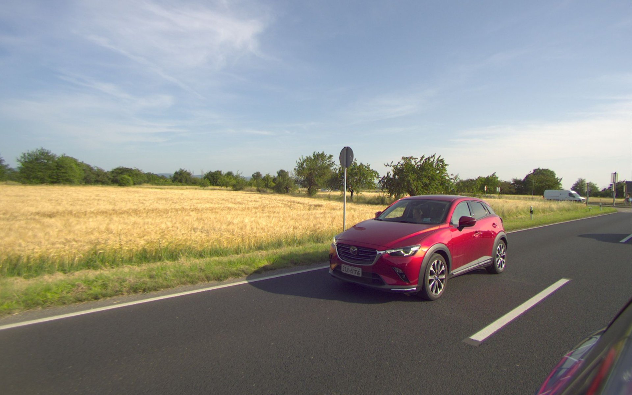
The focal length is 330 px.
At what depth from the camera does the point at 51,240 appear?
314 inches

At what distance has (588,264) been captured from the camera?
7.17m

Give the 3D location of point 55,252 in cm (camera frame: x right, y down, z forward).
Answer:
(-566, 126, 722)

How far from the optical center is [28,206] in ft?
57.6

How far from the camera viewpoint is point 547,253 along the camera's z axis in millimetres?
8450

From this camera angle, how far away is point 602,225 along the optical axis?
16.7 meters

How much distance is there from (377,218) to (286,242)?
212 inches

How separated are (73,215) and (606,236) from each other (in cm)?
2273

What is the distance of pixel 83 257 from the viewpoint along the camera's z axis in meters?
7.54

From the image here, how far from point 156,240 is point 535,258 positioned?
968cm

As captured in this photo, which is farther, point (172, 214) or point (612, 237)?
point (172, 214)

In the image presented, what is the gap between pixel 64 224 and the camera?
10585 mm

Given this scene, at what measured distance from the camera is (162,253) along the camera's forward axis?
330 inches

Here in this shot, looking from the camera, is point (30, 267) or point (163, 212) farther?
point (163, 212)

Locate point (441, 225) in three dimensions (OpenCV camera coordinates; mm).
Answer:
(2023, 482, 5101)

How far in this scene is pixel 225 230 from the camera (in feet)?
35.2

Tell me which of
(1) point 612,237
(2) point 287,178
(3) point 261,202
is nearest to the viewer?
(1) point 612,237

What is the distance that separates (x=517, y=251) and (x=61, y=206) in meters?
22.1

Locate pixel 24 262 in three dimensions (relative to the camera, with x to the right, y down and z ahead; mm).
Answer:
(-6350, 1460, 7230)

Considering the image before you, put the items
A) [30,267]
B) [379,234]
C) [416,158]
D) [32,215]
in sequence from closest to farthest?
[379,234]
[30,267]
[32,215]
[416,158]

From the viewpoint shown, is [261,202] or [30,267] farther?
[261,202]

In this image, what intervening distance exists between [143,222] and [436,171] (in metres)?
28.1

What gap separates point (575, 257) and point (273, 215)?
36.9ft
